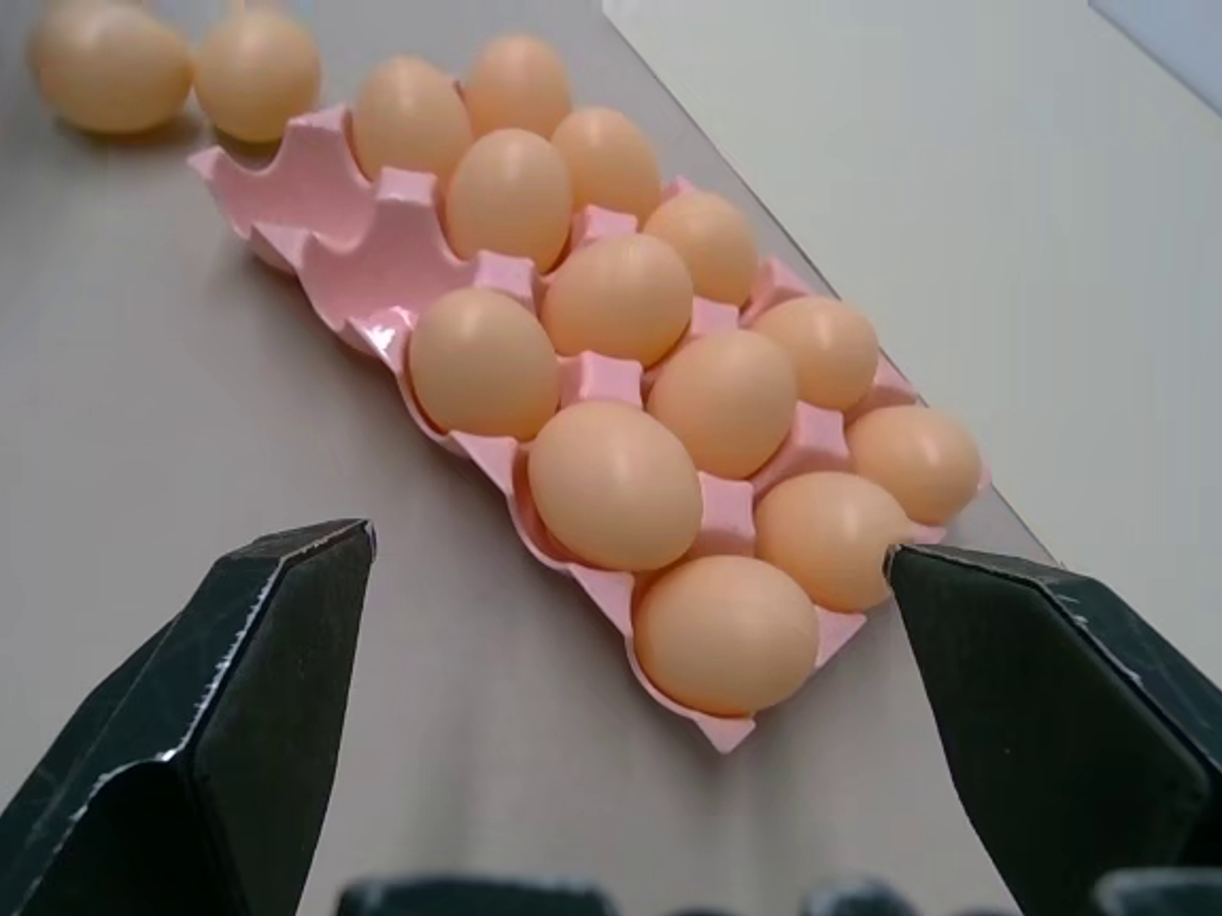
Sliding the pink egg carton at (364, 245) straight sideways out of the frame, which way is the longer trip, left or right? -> right
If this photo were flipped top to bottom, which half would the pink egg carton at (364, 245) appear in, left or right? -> left
